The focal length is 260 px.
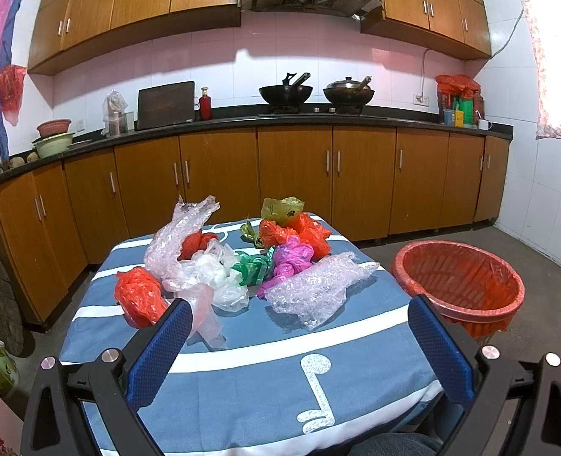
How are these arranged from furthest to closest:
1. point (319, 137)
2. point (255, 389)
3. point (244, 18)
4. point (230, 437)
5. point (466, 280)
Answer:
1. point (244, 18)
2. point (319, 137)
3. point (466, 280)
4. point (255, 389)
5. point (230, 437)

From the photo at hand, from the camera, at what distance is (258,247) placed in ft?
1.77

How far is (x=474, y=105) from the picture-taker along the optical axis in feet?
4.92

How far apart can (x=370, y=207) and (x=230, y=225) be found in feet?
3.23

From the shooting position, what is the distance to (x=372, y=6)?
1.18 metres

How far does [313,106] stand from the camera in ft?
5.29

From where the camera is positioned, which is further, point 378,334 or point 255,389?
point 378,334

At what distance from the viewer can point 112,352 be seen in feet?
0.22

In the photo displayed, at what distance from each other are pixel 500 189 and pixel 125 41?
2993 mm

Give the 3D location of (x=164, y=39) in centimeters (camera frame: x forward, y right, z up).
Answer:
(133.7, -84.9, 131.3)

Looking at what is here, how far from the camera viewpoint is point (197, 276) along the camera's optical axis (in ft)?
1.21

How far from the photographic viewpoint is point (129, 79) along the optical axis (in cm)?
140.7

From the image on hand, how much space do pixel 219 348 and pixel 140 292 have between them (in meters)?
0.13

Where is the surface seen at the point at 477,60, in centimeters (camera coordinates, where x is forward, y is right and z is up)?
(141.5, 168.8, 147.3)

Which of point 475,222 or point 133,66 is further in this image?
point 475,222

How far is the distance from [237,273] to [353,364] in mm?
205

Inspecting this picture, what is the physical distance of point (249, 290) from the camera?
0.40 metres

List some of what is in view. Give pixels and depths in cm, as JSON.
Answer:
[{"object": "blue tablecloth", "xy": [259, 376], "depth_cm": 25.3}]
